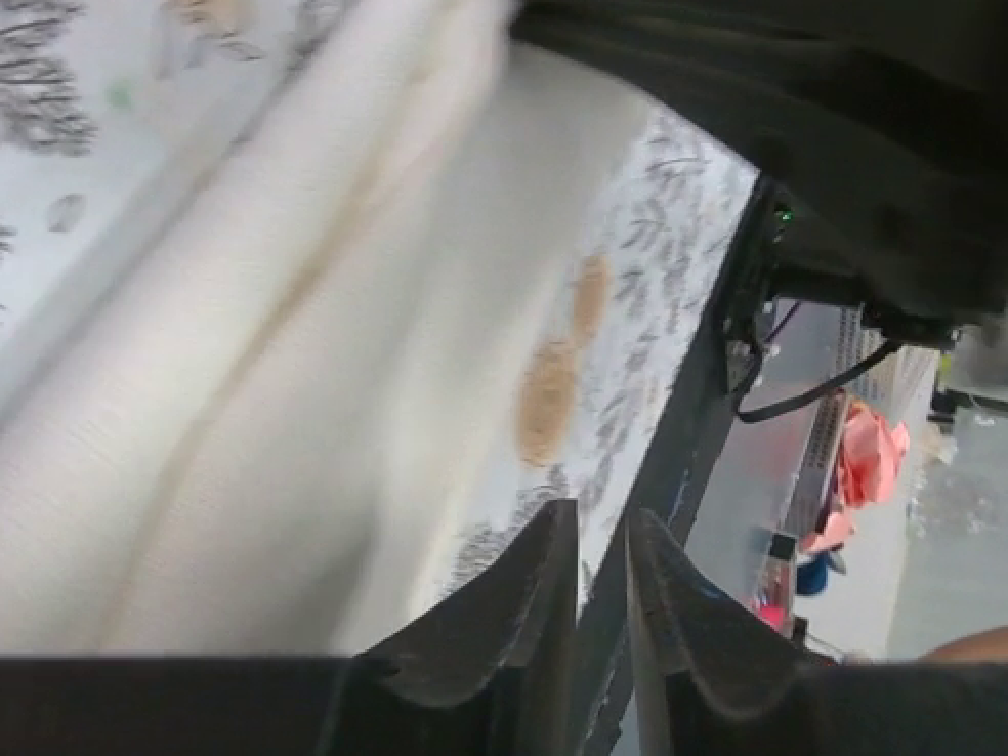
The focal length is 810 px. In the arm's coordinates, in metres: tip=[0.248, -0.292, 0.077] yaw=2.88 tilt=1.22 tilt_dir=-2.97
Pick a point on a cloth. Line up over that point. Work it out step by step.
Cloth: at (238, 470)
Spot straight below the gripper: (392, 476)
Error right in the picture ≈ -0.037 m
Error up in the picture ≈ 0.021 m
Picture right, in the arm's axes = (cos(yaw), sin(yaw)) = (cos(2.88), sin(2.88)) = (-0.966, 0.259)
Picture up, in the arm's axes = (-sin(yaw), cos(yaw)) = (-0.259, -0.966)
Move = error right × picture right + error up × picture up = -0.037 × (-0.966, 0.259) + 0.021 × (-0.259, -0.966) = (0.030, -0.030) m
Goal = tip + move = (0.248, -0.292) + (0.030, -0.030) = (0.278, -0.322) m
Distance to move = √(0.030² + (-0.030)²) = 0.042 m
Lined up to begin with (within 0.02 m)? 0.042 ≥ 0.02, so no
